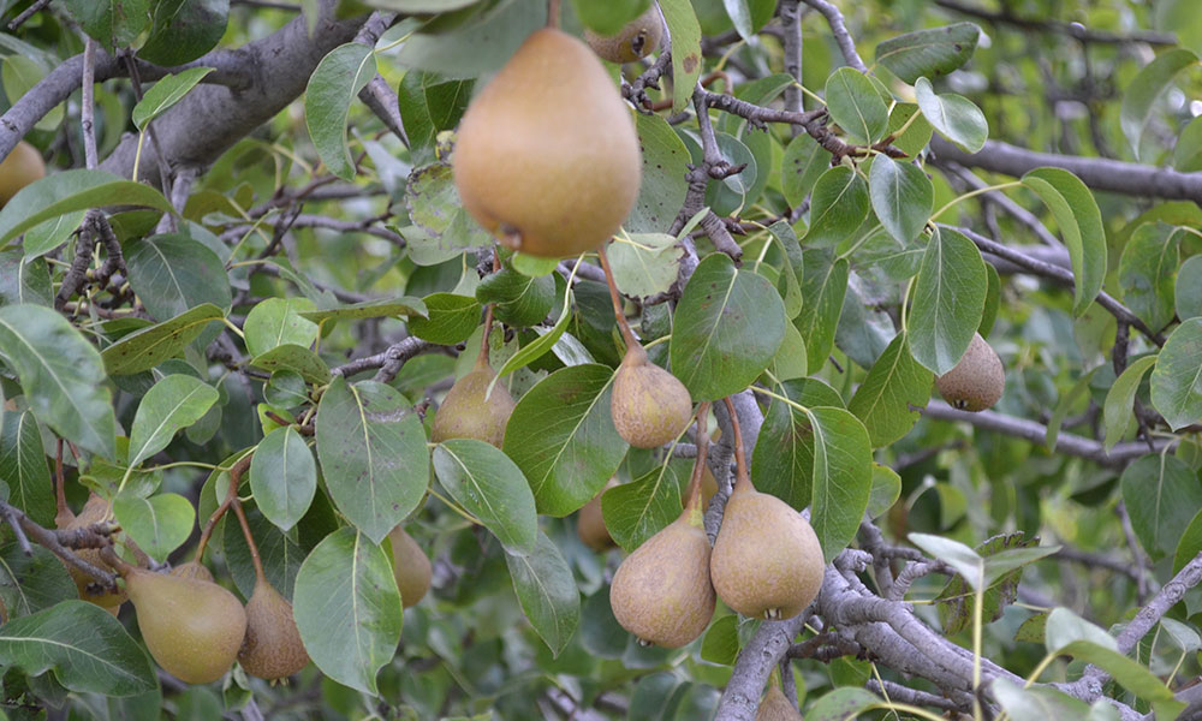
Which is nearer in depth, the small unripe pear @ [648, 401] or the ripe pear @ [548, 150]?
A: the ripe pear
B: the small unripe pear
A
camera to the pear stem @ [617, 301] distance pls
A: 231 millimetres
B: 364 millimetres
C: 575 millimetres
C
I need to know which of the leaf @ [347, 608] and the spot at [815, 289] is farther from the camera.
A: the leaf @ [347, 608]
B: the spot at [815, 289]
B
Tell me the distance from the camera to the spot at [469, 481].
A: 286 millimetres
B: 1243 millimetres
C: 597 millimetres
C
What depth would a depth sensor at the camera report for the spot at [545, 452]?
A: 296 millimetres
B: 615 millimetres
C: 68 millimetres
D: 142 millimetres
B
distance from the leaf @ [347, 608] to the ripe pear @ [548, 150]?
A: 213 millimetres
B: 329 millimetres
A
